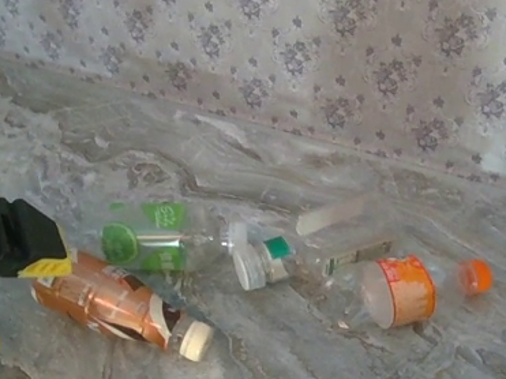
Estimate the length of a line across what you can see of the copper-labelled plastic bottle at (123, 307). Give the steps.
True size ≈ 5.2 cm
Endpoints: (111, 335), (137, 279)
Apparent size = sqrt((137 - 111)^2 + (335 - 279)^2) = 62 px
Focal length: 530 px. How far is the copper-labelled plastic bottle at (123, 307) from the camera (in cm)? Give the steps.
Distance = focal length * true size / apparent size = 530 * 5.2 / 62 = 44.5 cm
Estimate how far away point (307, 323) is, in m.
0.49
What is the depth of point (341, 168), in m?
0.65
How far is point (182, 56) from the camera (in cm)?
72.6
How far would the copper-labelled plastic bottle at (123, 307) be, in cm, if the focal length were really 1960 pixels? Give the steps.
Distance = focal length * true size / apparent size = 1960 * 5.2 / 62 = 164.4 cm
